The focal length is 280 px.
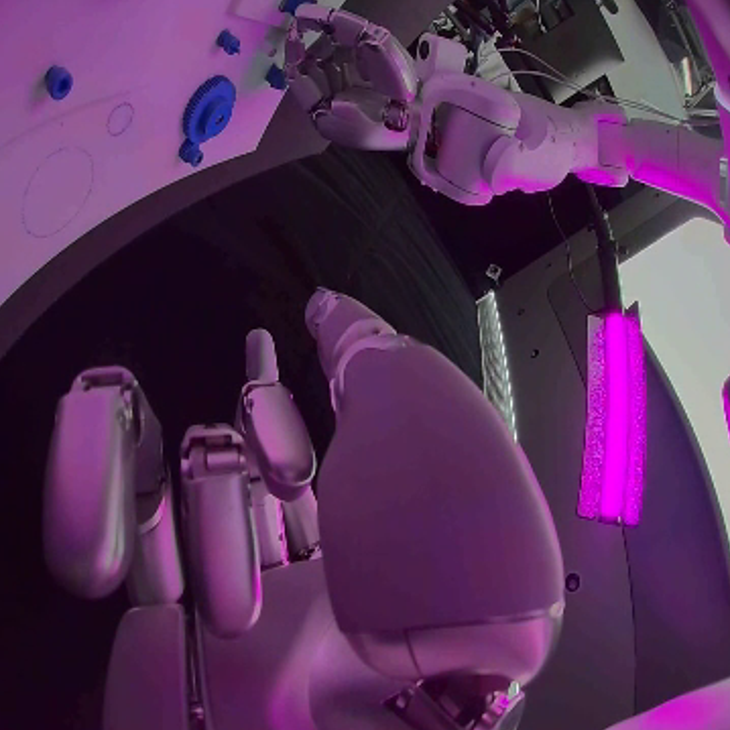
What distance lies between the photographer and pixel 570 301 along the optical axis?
1.986 metres

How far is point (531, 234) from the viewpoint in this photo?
248.8 centimetres

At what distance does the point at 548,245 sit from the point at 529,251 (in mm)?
215

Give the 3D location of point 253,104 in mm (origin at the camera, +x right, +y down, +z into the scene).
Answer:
(-128, -262, 263)

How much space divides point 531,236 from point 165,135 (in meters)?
3.165

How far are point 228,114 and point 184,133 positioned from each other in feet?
0.153

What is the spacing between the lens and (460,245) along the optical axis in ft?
8.925

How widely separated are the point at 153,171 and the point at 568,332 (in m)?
2.464

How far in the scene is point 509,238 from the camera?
257.6 cm

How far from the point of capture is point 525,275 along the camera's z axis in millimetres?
2633

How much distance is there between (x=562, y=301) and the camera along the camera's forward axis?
6.731 feet

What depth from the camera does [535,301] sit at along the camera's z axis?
2307 mm

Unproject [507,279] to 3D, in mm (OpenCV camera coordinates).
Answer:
(1613, -788, 2837)

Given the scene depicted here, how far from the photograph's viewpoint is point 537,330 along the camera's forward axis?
2.112m

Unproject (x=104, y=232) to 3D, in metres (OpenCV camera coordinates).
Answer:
(-0.244, -0.111, 0.174)

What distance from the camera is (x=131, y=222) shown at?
205 millimetres
